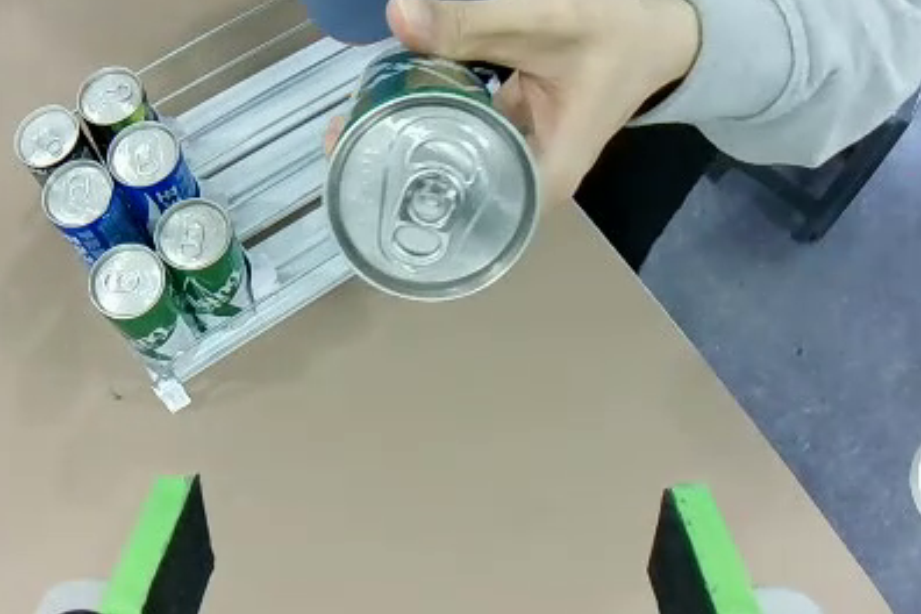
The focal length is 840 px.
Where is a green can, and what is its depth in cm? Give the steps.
Pixel: (198, 245)
Edges: (176, 274), (239, 244)
Span in the image = √((239 - 176)² + (274 - 244)²) = 70 px
Real span ≈ 4.7 cm
Distance = focal length · real span / span in the image = 840 · 4.7 / 70 = 56.4 cm
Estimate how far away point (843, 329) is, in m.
1.66
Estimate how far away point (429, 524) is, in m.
0.61
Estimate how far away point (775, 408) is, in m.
1.59
